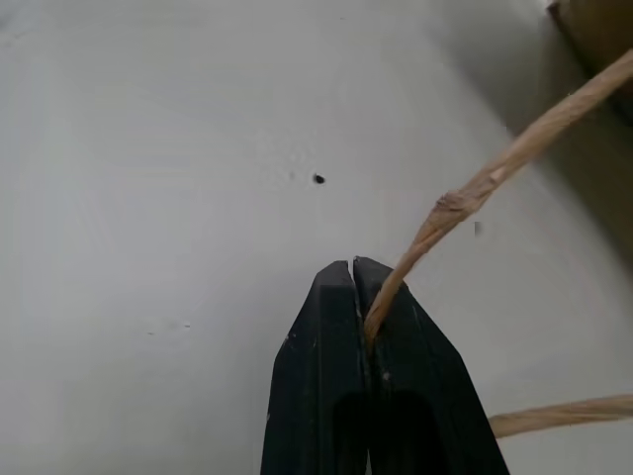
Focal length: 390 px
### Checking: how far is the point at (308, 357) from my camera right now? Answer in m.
0.063 m

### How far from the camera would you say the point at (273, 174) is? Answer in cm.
12.4 cm

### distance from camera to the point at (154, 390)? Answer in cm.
9.0 cm

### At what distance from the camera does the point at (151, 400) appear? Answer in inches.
3.5 in

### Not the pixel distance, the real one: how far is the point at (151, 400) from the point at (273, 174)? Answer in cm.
7.1 cm

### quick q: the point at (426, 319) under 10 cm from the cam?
yes

